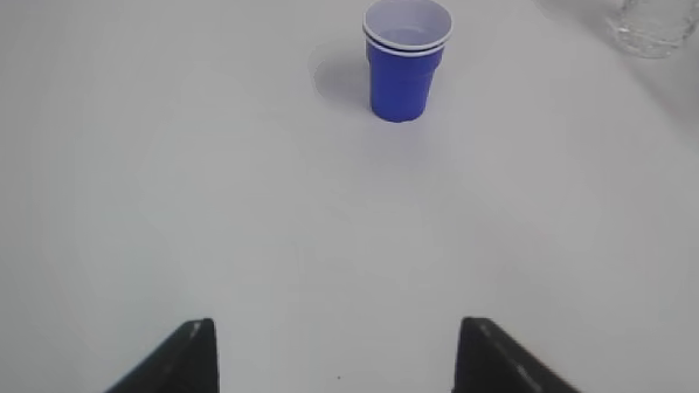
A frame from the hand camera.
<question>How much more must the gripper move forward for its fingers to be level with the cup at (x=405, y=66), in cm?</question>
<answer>Around 35.4 centimetres to go.</answer>
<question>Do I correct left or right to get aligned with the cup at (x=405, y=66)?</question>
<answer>It's right for the cup at (x=405, y=66).</answer>
